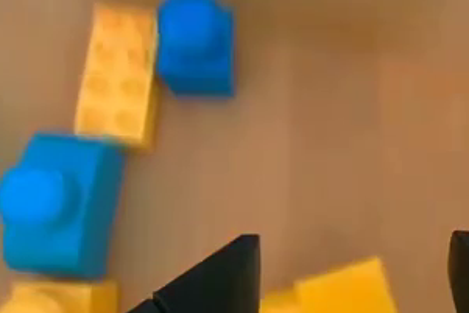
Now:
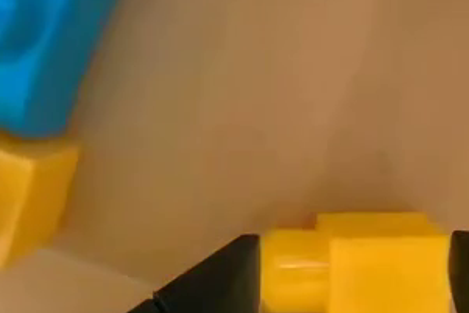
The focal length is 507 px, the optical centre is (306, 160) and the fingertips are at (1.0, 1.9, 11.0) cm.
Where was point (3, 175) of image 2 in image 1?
[73, 298]
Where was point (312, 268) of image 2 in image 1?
out of view
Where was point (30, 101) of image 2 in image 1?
[81, 250]
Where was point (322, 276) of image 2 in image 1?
[301, 312]
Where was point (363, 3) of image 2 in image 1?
[279, 133]
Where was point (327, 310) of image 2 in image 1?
out of view
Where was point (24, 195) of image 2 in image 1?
[88, 310]
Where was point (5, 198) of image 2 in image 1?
[77, 312]
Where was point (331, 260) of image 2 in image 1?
[302, 298]
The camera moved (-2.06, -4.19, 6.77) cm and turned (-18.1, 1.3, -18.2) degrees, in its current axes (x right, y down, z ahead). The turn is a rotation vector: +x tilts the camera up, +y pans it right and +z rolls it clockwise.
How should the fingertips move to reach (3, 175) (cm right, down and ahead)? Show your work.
In image 1: (73, 298)
Lens distortion: small
Corrected for the turn = (73, 298) rotated by (18.1, -1.3, 18.2) degrees = (56, 57)
Parallax in y = 57 - 175 = -118 px
Pixels from centre = 57 - 160 = -103 px
Depth = (focal length × move down - pixels from centre × move ahead) / parallax = (507 × (-4.19) - (-103) × 6.77) / (-118) = (-2124.33 - (-697.31)) / (-118) = -1427.02 / (-118) = 12.1 cm
Right of the camera = (x - centre x) × depth / focal length = (3 - 306) × 12.1 / 507 = -7.2 cm
Down from the camera = (y - centre y) × depth / focal length = (175 - 160) × 12.1 / 507 = 0.4 cm
Offset = (right, down, depth) - fingertips = (-7.2, 0.4, 12.1) - (1.0, 1.9, 11.0) = (-8.2, -1.5, 1.1) cm
Is that point where the fingertips would close? no
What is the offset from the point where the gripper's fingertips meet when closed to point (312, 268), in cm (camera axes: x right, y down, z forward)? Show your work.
In image 1: out of view, so can't triangulate
Depth ≈ 14.5 cm
Right of the camera = (x - centre x) × depth / focal length = (312 - 306) × 14.5 / 507 = 0.2 cm
Down from the camera = (y - centre y) × depth / focal length = (268 - 160) × 14.5 / 507 = 3.1 cm
Offset = (right, down, depth) - fingertips = (0.2, 3.1, 14.5) - (1.0, 1.9, 11.0) = (-0.8, 1.2, 3.5) cm
Is that point where the fingertips would close? no
